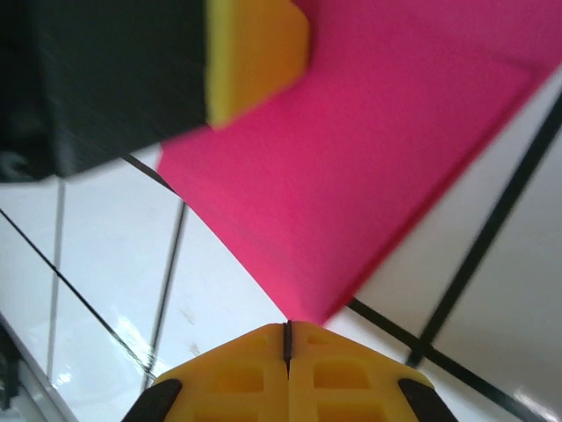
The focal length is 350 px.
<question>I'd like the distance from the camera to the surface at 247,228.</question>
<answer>4.9 inches.</answer>
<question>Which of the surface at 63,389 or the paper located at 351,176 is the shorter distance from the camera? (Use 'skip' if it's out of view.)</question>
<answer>The paper located at 351,176.</answer>
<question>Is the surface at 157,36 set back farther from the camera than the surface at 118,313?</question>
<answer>No.</answer>
